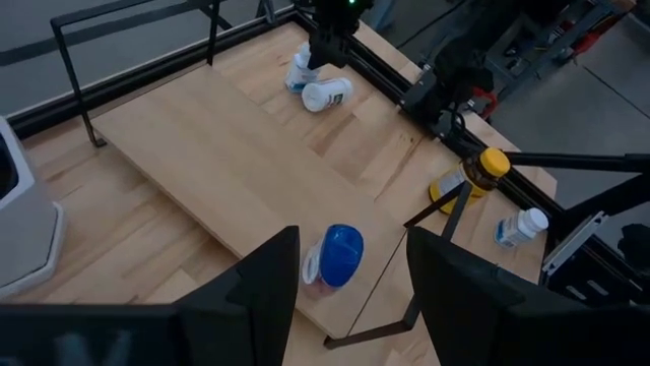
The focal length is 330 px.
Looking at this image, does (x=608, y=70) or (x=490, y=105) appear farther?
(x=608, y=70)

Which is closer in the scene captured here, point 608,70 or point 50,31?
point 50,31

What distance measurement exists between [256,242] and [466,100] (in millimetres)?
502

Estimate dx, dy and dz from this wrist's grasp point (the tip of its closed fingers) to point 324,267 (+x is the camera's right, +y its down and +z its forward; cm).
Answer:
(-1.3, 6.3, 22.1)

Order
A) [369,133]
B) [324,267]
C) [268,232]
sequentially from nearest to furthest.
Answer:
[324,267] → [268,232] → [369,133]

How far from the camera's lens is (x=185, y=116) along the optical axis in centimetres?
45.1

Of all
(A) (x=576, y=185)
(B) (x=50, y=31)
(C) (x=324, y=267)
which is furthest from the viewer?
(A) (x=576, y=185)

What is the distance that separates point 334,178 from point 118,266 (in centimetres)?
29.6

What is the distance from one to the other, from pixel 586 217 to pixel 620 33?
6.067 m

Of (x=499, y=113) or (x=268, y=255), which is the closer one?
(x=268, y=255)

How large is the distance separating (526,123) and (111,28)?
299.0 cm

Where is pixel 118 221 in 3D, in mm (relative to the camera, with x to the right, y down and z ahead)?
(-253, 42, 395)

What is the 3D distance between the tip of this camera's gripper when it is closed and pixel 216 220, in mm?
319

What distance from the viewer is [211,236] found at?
1.400ft

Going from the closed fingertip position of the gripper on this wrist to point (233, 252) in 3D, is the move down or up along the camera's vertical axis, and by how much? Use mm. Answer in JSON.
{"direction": "down", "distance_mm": 59}

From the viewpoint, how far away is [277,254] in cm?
8.0

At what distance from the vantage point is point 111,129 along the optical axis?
40.0cm

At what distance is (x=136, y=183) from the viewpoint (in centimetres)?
42.5

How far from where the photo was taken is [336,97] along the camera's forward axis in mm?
619

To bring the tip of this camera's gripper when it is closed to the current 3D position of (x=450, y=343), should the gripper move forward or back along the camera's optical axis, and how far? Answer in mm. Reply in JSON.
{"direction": "back", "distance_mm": 32}

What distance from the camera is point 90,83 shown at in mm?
455

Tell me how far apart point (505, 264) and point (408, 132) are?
0.312 m

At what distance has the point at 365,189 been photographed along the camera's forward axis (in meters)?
0.563

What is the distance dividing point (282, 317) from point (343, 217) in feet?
1.256

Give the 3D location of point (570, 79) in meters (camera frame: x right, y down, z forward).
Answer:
(2.652, -1.159, 3.550)

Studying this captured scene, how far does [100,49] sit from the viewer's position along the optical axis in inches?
60.34

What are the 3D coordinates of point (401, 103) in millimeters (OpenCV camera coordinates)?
(156, -174, 692)
